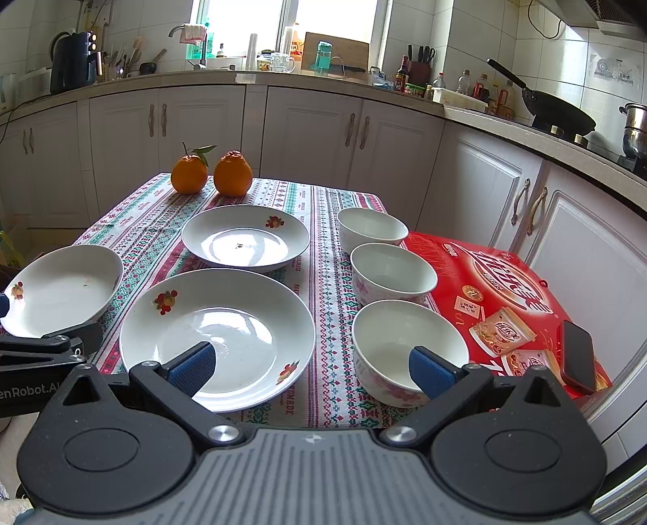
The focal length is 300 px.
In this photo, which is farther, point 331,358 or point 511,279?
point 511,279

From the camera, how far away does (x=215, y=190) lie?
2.001 feet

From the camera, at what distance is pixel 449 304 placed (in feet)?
1.359

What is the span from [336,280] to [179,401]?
34.2cm

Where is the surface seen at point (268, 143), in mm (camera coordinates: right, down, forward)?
(-183, -545, 1137)

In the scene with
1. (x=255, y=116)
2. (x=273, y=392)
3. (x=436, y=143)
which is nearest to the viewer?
(x=273, y=392)

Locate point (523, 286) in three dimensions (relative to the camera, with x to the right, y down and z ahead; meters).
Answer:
(0.413, 0.019, 0.487)

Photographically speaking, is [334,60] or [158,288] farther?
[334,60]

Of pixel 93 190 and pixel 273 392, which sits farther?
pixel 93 190

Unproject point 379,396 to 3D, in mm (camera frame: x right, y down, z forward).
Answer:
(54, 98, 230)

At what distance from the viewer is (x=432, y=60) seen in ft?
4.023

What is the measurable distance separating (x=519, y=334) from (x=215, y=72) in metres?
1.239

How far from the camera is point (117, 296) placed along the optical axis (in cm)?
30.8

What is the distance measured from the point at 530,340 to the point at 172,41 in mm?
1951

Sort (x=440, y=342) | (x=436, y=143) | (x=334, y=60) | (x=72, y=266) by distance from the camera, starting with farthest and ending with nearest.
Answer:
(x=334, y=60) > (x=436, y=143) > (x=72, y=266) > (x=440, y=342)

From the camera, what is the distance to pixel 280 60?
3.429ft

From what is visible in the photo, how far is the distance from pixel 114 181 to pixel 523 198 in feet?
5.264

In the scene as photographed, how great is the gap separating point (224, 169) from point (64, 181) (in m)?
1.241

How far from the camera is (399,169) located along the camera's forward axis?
1224 millimetres

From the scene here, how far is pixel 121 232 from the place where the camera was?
0.423 meters

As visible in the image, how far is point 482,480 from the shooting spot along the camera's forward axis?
0.126 ft

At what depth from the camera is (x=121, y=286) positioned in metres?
0.323

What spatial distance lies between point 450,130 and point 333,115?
0.491m
